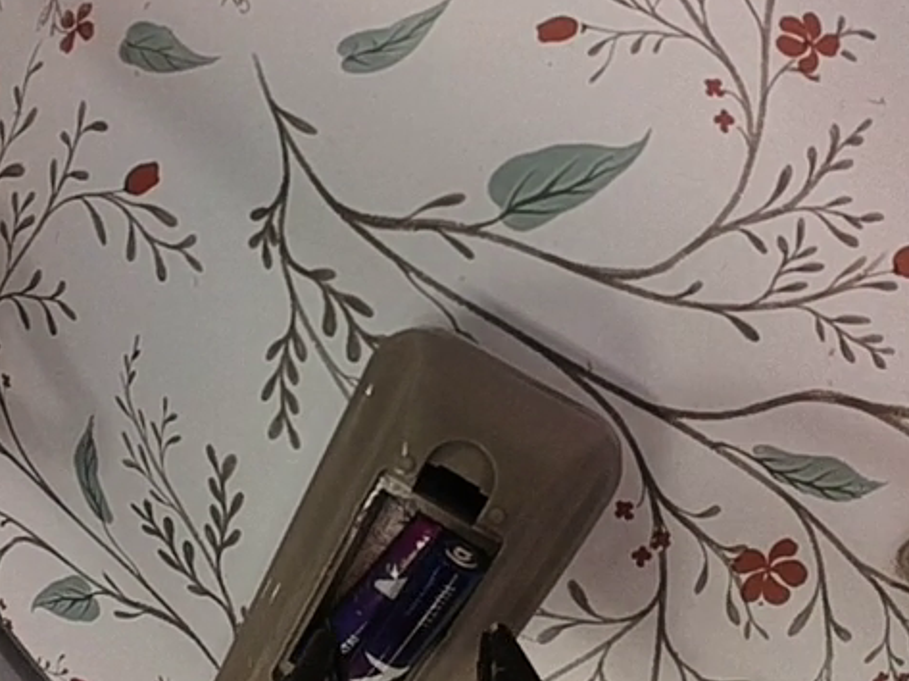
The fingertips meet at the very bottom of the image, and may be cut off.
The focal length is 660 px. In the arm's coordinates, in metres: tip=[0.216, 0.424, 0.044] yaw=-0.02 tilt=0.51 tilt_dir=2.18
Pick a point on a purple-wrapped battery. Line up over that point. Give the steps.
Purple-wrapped battery: pixel (446, 572)
Going straight down, the gripper lands at: (432, 615)
Offset right in the picture: about 0.003 m
Offset up in the picture: about 0.008 m
Picture right, in the arm's axes = (cos(yaw), sin(yaw)) = (cos(-0.02), sin(-0.02)) = (1.000, -0.020)
Picture up, in the arm's axes = (-sin(yaw), cos(yaw)) = (0.020, 1.000)
Move = offset right * picture right + offset up * picture up = 0.003 * (1.000, -0.020) + 0.008 * (0.020, 1.000) = (0.003, 0.008) m
New position = tip + move = (0.216, 0.424) + (0.003, 0.008) = (0.219, 0.432) m
Length of the move = sqrt(0.003^2 + 0.008^2) = 0.009 m
Already lined up (within 0.02 m)? 0.009 < 0.02, so yes
